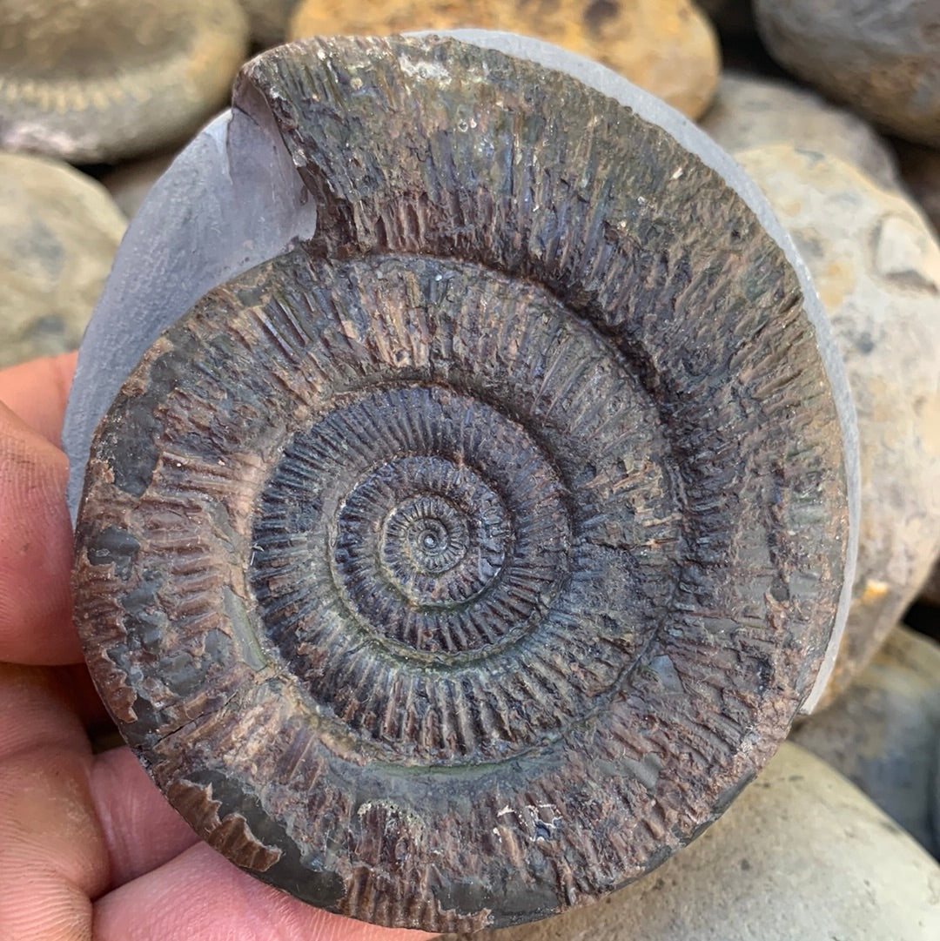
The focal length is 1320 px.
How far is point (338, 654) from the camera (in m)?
0.153
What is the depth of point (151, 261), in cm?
18.0
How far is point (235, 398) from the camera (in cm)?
15.2
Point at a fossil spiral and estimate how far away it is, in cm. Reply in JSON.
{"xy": [466, 498], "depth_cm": 15.4}
